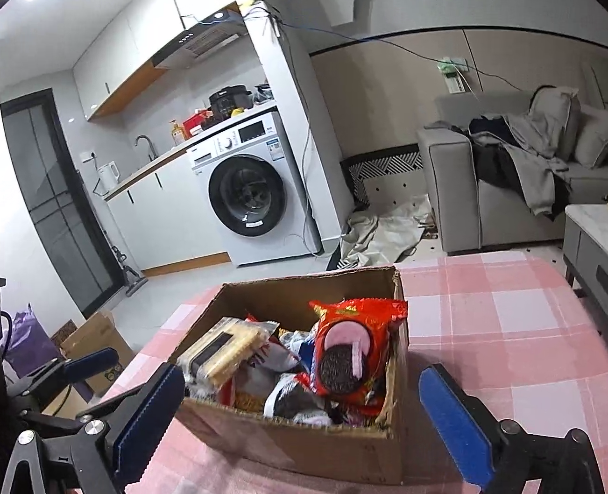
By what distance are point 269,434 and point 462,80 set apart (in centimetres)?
248.8

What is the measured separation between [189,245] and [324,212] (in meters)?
1.45

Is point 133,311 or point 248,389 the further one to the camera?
point 133,311

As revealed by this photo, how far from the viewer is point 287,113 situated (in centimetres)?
154.7

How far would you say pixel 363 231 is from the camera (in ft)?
6.04

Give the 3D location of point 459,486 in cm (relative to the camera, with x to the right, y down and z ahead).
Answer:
(13.1, 19.0, 14.7)

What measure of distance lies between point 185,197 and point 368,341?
2474 mm

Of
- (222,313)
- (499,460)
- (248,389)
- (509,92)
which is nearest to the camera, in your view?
(499,460)

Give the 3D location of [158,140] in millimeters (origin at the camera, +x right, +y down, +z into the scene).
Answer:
(-1647, -1272, 2834)

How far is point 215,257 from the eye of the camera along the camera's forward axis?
8.274ft

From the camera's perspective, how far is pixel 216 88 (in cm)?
237.9

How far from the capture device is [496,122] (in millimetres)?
1368

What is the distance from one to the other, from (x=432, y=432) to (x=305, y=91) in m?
1.85

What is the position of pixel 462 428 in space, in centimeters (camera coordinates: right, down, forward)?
(4.8, 5.3, 6.4)

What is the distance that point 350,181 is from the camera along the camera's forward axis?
2260 mm

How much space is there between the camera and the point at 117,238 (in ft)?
9.51

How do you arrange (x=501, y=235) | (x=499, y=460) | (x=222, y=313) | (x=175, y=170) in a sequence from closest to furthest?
(x=499, y=460) → (x=222, y=313) → (x=501, y=235) → (x=175, y=170)

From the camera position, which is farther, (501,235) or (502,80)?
(502,80)

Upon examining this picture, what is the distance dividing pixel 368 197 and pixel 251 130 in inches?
43.08

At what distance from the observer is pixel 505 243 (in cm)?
121.7

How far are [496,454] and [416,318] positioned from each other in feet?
1.11

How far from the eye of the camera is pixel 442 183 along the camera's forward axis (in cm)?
119.8

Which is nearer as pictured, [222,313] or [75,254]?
[222,313]
